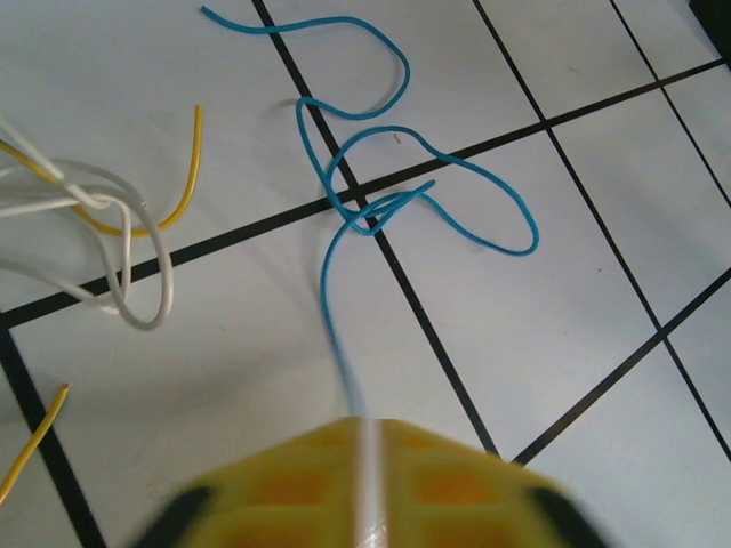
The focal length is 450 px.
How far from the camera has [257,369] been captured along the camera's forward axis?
0.119 meters

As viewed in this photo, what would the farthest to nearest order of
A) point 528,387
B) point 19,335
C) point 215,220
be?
1. point 528,387
2. point 215,220
3. point 19,335

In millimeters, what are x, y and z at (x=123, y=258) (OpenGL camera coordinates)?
(-60, 5, -113)

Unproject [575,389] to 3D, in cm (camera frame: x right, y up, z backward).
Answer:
(7.5, -4.0, -16.0)

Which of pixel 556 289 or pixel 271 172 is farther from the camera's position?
pixel 556 289

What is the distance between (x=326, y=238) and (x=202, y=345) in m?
0.047

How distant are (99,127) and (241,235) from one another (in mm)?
47

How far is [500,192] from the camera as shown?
0.171 meters

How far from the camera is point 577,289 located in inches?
6.83

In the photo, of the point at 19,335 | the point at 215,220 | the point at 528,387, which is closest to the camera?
the point at 19,335

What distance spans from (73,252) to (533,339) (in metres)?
0.143

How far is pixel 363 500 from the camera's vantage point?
0.206ft

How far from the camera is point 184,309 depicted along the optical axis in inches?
4.57

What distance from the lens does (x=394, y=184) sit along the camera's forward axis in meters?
0.153

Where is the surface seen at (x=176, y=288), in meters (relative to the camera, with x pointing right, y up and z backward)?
(-0.048, -0.003, -0.117)

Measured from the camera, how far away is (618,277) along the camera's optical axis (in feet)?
0.604

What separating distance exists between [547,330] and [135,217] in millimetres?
138

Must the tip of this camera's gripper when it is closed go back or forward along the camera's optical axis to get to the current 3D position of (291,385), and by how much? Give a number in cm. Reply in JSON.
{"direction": "forward", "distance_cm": 2.8}

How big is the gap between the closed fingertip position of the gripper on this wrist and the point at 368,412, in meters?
0.034

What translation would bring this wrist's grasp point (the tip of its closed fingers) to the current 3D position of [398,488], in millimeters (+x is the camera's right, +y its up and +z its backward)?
(4, 4, 30)

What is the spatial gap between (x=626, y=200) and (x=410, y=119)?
110 millimetres

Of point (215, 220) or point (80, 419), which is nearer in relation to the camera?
point (80, 419)

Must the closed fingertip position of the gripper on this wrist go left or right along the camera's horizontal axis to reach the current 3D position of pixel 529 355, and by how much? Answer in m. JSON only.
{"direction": "right", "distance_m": 0.056}

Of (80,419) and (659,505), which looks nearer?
(80,419)

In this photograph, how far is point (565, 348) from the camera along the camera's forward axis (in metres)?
0.163

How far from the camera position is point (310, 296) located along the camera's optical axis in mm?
130

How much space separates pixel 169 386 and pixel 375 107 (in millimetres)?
111
